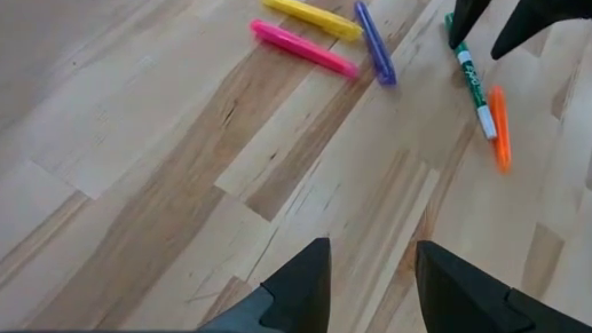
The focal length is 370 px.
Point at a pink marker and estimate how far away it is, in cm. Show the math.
Location: (273, 34)
Edge pixels: (249, 24), (357, 72)
Apparent size = sqrt((357 - 249)^2 + (72 - 24)^2) = 118 px
True size: about 9.0 cm
Depth = focal length * true size / apparent size = 370 * 9.0 / 118 = 28.2 cm
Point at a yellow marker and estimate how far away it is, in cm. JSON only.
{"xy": [337, 25], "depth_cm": 30.9}
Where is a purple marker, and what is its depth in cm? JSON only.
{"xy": [380, 55], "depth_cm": 31.4}
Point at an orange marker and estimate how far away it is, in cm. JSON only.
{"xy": [497, 101], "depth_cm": 34.2}
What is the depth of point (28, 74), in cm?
22.3
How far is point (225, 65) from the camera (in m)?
0.269
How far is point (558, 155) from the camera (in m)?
0.353
